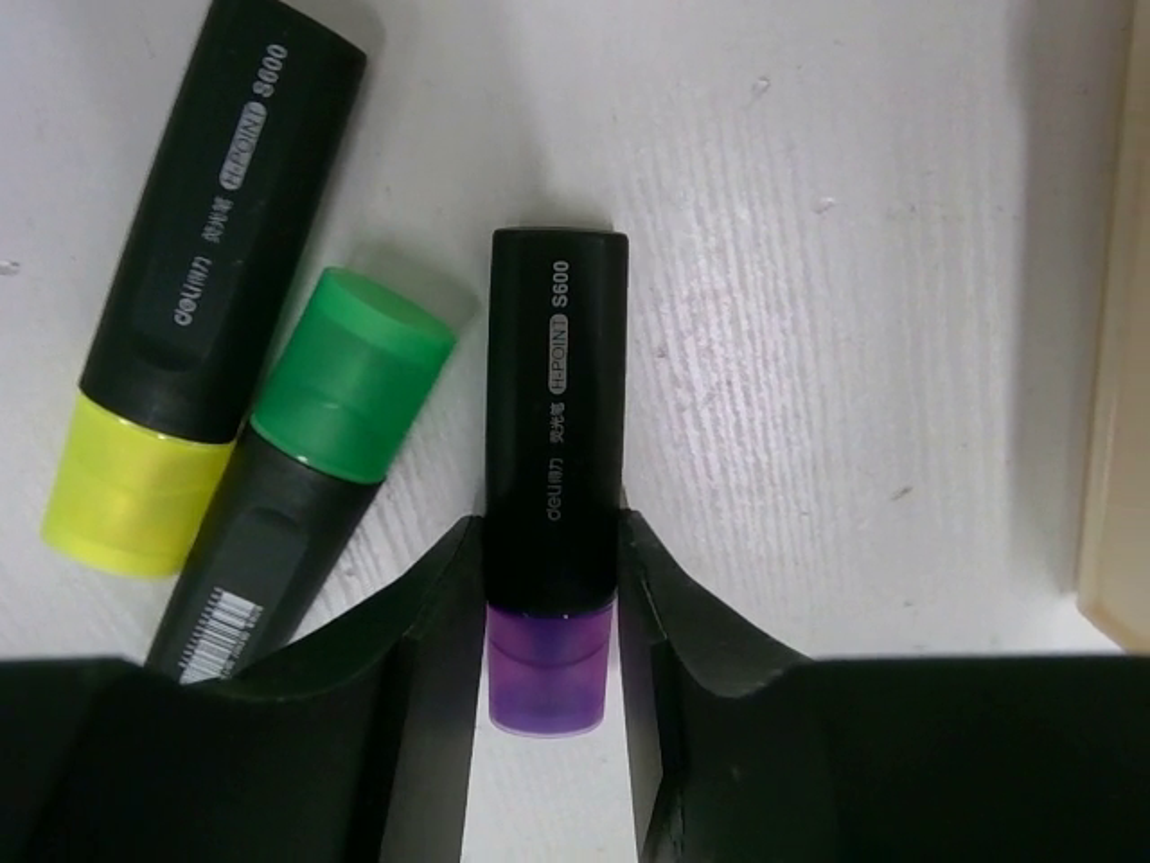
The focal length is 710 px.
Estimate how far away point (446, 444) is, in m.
0.143
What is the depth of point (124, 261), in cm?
11.6
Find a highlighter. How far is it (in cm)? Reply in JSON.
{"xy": [257, 121], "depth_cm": 10.9}
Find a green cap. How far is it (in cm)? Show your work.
Pixel: (356, 369)
Endpoints: (307, 465), (397, 295)
Apparent span = √((397 - 307)² + (465 - 295)²) = 192 px
Actual span ≈ 3.4 cm
Distance = focal length · actual span / apparent span = 710 · 3.4 / 192 = 12.6 cm
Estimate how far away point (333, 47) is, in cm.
10.9
